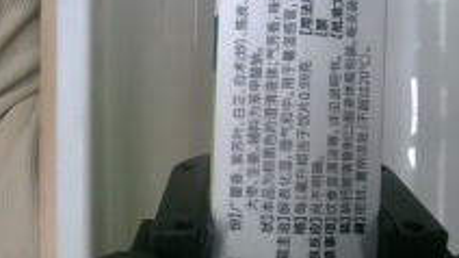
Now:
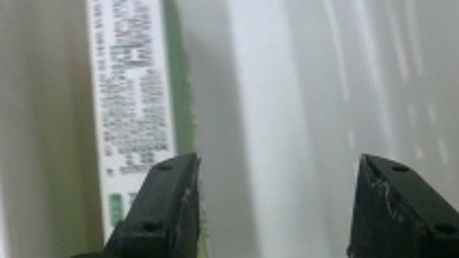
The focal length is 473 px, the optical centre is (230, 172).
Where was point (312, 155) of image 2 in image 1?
hidden
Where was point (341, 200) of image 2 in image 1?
out of view
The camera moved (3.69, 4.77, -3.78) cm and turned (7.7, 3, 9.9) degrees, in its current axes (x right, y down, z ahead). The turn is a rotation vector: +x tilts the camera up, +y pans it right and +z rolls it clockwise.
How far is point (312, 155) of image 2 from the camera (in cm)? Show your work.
In image 1: hidden, so can't triangulate
Depth by eye ~ 26.4 cm
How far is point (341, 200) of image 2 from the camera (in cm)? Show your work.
In image 1: out of view, so can't triangulate
Depth by eye ~ 26.1 cm
